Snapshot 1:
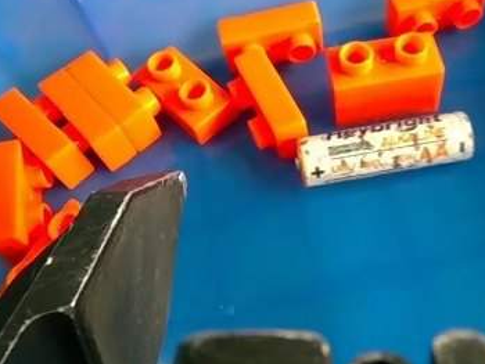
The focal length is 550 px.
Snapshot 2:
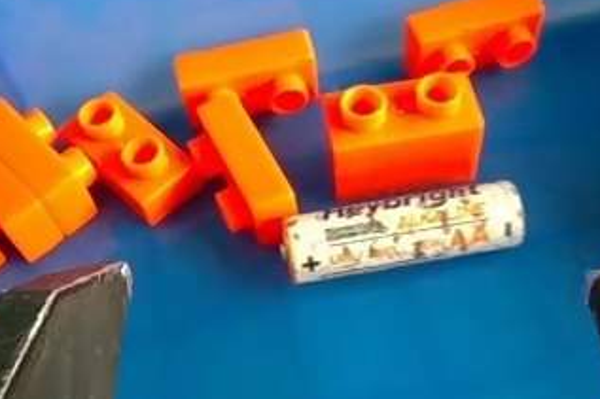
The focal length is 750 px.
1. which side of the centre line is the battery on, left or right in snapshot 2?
right
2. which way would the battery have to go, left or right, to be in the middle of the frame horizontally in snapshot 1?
left
